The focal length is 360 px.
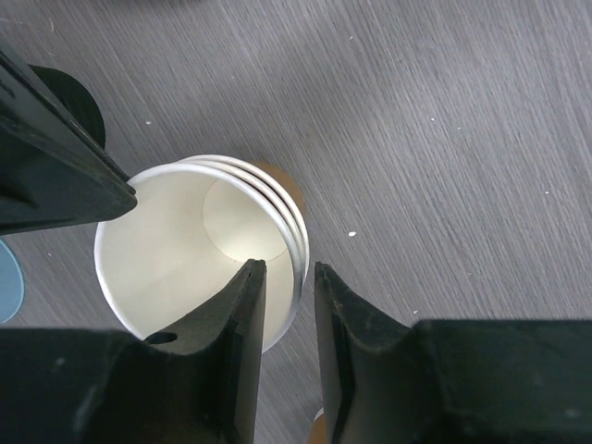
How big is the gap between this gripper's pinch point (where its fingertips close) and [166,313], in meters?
0.07

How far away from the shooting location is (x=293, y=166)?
26.4cm

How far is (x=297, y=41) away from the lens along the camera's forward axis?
24.1 cm

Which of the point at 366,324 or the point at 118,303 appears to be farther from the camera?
the point at 118,303

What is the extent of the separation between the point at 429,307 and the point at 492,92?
0.522 ft

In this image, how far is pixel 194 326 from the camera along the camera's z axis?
0.08 m

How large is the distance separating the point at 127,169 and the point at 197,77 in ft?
0.30

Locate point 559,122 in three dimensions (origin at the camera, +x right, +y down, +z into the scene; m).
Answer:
(0.171, -0.066, 0.233)

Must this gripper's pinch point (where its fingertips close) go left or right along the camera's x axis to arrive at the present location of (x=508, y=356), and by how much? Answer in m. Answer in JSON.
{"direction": "right", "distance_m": 0.022}

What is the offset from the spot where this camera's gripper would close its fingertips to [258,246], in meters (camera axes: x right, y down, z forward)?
(-0.021, -0.004, 0.078)

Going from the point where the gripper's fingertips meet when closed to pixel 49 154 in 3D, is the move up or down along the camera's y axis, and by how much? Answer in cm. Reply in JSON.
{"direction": "up", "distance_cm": 3.8}

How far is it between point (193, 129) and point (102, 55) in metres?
0.08

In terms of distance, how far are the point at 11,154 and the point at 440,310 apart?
0.28 m

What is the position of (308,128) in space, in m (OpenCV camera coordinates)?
(0.008, -0.067, 0.255)

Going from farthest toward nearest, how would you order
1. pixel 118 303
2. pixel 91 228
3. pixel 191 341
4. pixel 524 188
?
pixel 91 228
pixel 524 188
pixel 118 303
pixel 191 341

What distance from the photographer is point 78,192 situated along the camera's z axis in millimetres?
119

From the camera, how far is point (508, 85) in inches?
9.12

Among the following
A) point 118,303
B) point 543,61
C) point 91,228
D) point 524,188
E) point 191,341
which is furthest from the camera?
point 91,228

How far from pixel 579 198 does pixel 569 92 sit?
0.07 m

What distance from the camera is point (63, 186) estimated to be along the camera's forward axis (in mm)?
113

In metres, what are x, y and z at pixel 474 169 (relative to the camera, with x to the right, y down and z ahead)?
(0.122, -0.037, 0.248)

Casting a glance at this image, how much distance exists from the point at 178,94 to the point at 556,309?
1.047 feet

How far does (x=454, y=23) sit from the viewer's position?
8.90 inches

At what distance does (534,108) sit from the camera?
0.23m

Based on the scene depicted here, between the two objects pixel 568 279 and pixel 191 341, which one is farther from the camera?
pixel 568 279

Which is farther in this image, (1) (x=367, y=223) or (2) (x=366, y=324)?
(1) (x=367, y=223)

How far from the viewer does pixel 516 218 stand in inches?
9.98
